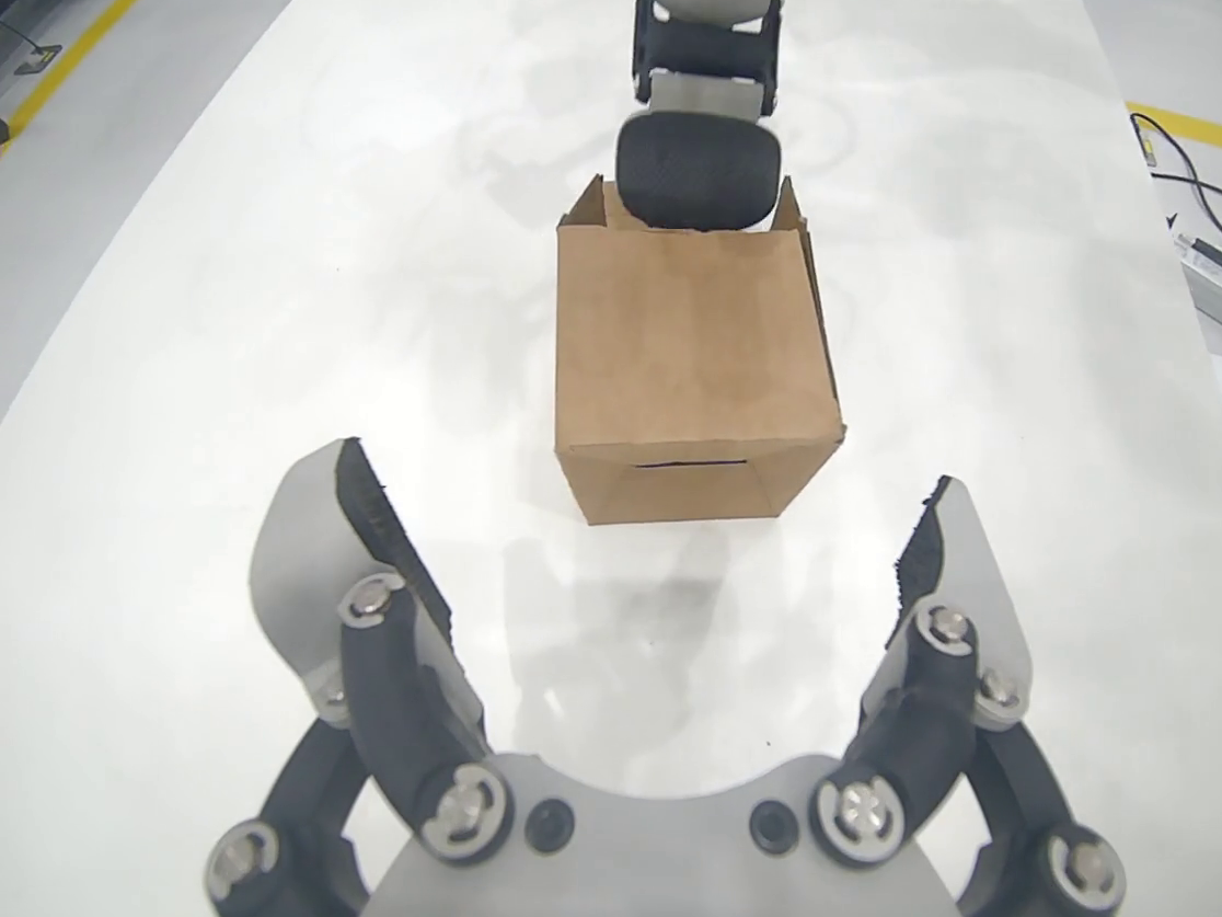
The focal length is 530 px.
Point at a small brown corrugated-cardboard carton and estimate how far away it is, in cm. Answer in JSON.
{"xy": [693, 365], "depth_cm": 15.5}
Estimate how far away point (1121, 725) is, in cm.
19.7
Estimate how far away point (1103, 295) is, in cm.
28.1
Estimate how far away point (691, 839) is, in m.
0.055
